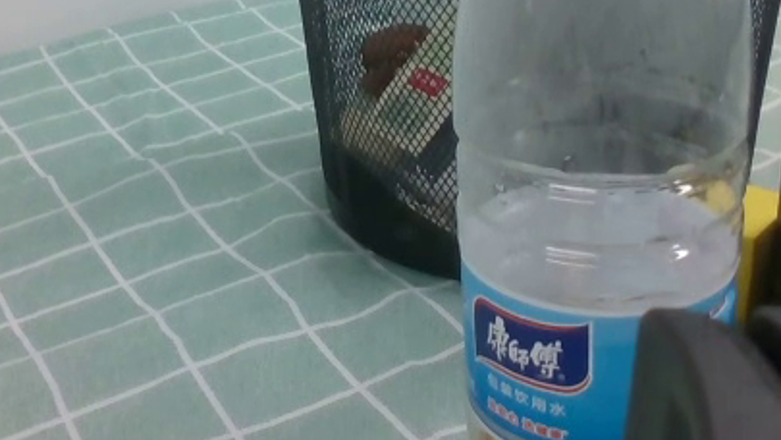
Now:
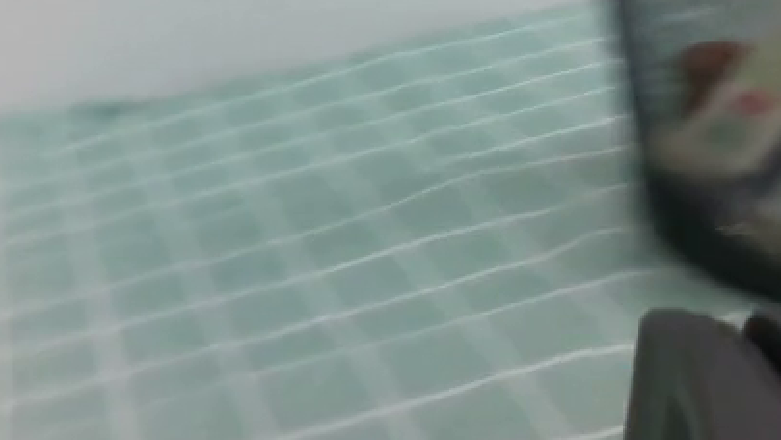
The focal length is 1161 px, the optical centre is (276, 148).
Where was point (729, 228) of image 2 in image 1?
[405, 208]
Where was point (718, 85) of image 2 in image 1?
[391, 71]
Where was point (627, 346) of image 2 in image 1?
[311, 332]
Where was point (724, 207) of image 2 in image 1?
[401, 187]
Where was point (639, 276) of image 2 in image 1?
[328, 260]
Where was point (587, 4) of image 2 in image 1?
out of view
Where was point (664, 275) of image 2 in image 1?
[351, 257]
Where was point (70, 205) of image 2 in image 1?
out of view
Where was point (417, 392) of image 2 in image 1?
[101, 396]
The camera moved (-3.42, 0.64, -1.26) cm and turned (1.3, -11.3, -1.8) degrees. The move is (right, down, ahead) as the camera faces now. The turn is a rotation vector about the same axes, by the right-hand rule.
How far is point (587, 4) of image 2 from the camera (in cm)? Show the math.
Match in image 1: out of view, so can't triangulate
Estimated depth ≈ 79.8 cm
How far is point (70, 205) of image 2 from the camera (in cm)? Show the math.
Match in image 1: out of view, so can't triangulate
Estimated depth ≈ 63.9 cm
